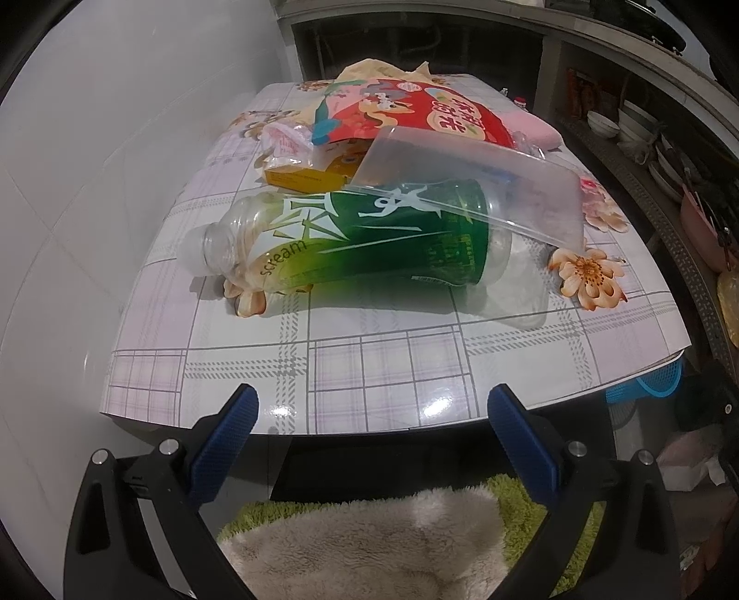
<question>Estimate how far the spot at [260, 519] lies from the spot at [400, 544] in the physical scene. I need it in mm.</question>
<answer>around 88 mm</answer>
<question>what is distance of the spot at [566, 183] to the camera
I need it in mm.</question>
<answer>around 119 mm</answer>
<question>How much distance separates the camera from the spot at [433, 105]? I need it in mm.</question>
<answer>around 210 mm</answer>
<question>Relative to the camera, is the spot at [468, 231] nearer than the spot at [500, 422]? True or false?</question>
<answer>false</answer>
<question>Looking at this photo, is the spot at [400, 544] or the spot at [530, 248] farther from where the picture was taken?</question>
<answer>the spot at [530, 248]</answer>
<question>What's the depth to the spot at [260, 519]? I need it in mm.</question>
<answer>around 135 mm</answer>
